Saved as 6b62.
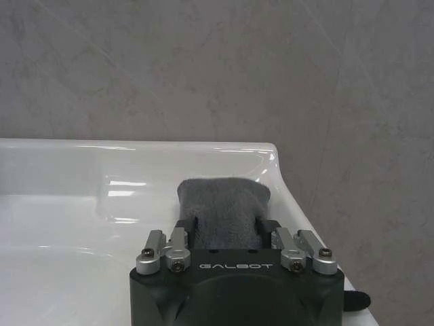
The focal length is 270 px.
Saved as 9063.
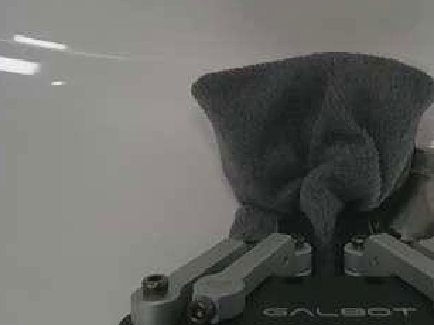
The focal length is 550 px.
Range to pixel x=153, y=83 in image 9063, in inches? 10.3 inches.
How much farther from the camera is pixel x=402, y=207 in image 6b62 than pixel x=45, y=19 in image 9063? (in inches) 6.3 inches.
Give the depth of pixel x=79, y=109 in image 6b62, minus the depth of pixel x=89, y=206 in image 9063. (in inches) 2.9 inches.
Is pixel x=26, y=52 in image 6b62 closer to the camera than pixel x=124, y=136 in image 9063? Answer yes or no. No.
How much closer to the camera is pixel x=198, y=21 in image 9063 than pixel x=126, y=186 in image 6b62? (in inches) 2.9 inches.
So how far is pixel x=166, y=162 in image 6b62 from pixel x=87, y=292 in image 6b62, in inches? 6.4 inches.
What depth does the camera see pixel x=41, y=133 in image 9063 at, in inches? 10.6 inches.
